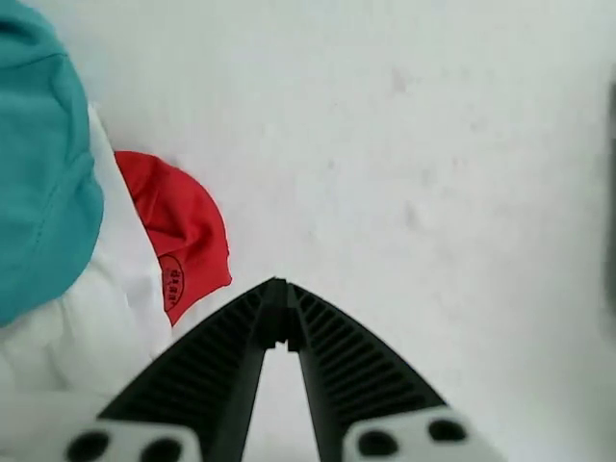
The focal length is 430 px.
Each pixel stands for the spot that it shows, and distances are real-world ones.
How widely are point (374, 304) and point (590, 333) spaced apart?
0.395 ft

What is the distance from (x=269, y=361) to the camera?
25.2cm

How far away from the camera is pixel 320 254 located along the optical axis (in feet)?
0.79

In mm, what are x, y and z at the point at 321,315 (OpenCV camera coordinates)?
(4, 21, 113)

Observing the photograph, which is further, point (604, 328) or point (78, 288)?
point (604, 328)

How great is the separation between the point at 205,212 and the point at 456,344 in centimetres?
15.7

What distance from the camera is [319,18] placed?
22.0cm

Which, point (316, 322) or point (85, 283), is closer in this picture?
point (316, 322)

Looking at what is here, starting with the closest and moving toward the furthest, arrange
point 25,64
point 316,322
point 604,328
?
point 316,322 < point 25,64 < point 604,328

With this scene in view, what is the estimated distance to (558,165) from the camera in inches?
8.93

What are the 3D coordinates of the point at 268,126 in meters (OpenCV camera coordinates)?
(-0.021, -0.056, 0.230)

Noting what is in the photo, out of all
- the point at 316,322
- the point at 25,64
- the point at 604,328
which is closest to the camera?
the point at 316,322

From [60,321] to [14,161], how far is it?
0.246ft

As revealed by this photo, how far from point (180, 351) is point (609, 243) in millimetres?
234

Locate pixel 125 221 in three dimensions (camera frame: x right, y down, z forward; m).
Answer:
(-0.088, -0.005, 0.212)

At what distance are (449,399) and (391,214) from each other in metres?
0.11

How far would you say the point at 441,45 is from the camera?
219mm

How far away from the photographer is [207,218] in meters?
0.23

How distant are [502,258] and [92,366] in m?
0.22

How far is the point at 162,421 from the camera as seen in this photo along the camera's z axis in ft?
0.26

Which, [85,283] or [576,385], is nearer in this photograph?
[85,283]

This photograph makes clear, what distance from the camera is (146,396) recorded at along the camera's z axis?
0.276 feet

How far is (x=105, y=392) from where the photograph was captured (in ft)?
0.71
